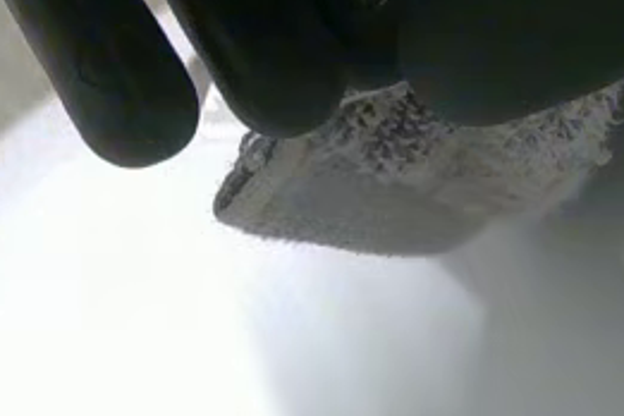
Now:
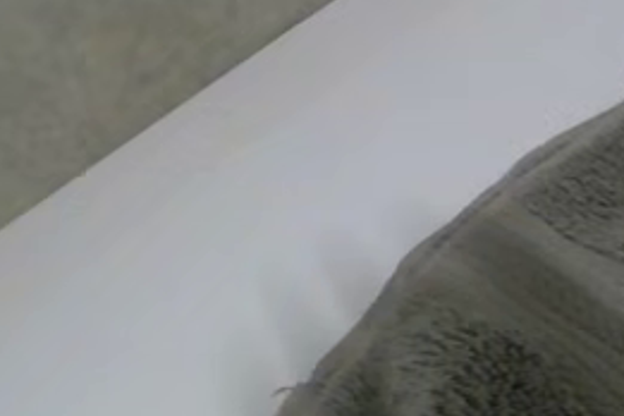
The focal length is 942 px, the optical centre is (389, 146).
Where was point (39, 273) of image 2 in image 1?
[33, 170]
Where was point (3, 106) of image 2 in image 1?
out of view
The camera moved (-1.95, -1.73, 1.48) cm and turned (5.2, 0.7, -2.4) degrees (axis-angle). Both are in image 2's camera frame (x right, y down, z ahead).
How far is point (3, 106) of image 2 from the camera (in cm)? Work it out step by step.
Same point in image 1: out of view, so can't triangulate
Depth: about 62.3 cm
